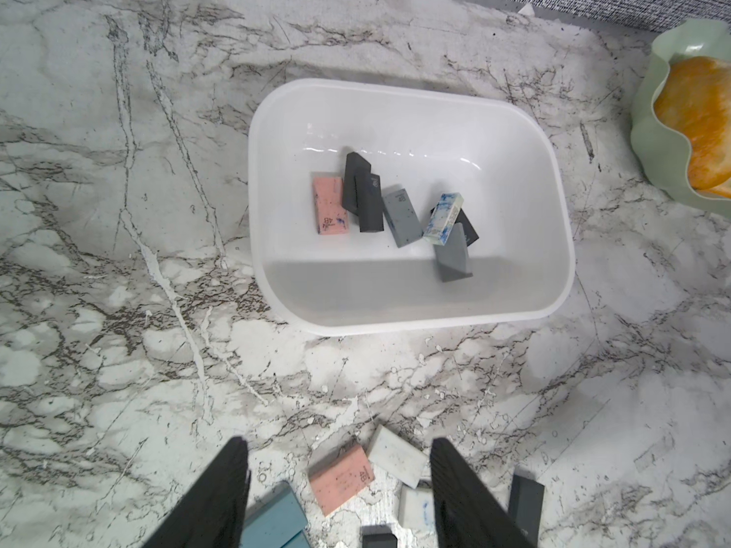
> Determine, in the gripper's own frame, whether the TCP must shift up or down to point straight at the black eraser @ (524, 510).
down
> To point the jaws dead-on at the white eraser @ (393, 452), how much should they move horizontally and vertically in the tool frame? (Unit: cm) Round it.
4 centimeters right / 14 centimeters down
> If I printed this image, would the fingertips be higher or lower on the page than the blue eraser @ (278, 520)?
higher
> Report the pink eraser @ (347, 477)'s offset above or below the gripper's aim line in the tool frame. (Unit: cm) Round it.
14 centimeters down
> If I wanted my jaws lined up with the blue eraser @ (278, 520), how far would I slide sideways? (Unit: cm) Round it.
4 centimeters left
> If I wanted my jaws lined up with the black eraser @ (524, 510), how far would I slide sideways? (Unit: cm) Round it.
15 centimeters right
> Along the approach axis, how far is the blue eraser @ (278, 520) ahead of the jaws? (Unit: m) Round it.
0.06 meters
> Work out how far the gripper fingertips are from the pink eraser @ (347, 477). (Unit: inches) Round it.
7 inches
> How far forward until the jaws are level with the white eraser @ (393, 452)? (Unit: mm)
99 millimeters
